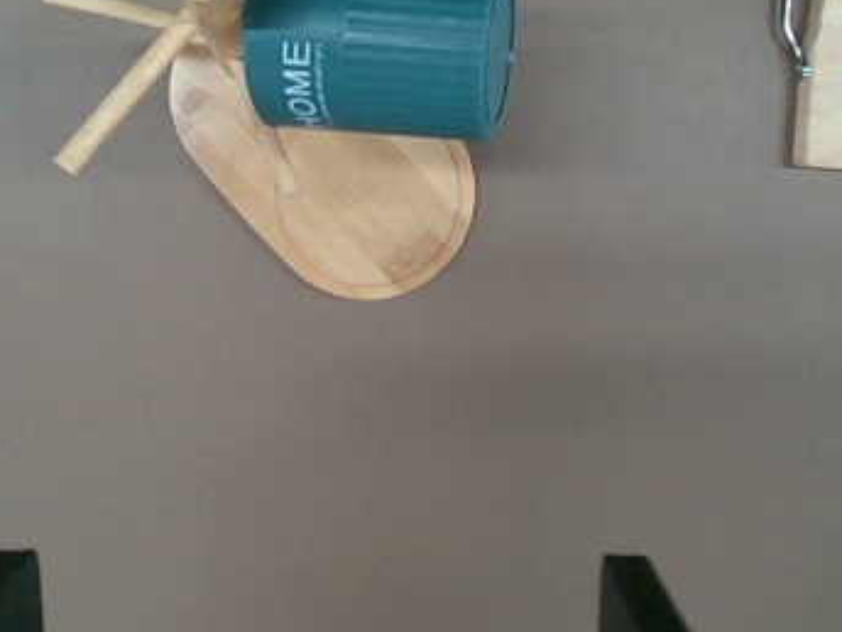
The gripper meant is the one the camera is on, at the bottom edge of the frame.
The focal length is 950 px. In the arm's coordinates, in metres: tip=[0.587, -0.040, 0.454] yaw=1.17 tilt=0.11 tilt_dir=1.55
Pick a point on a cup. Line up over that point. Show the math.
Cup: pixel (385, 45)
Spot straight below the gripper: (291, 317)
Gap right in the picture ≈ 0.036 m
Gap up in the picture ≈ 0.131 m
Picture right, in the arm's axes = (cos(yaw), sin(yaw)) = (cos(1.17), sin(1.17)) = (0.390, 0.921)
Picture up, in the arm's axes = (-sin(yaw), cos(yaw)) = (-0.921, 0.390)
Move = gap right × picture right + gap up × picture up = 0.036 × (0.390, 0.921) + 0.131 × (-0.921, 0.390) = (-0.107, 0.084) m
Target = tip + move = (0.587, -0.040) + (-0.107, 0.084) = (0.480, 0.044) m
Length of the move = √((-0.107)² + 0.084²) = 0.136 m
Lined up to begin with (within 0.02 m)? 0.136 ≥ 0.02, so no
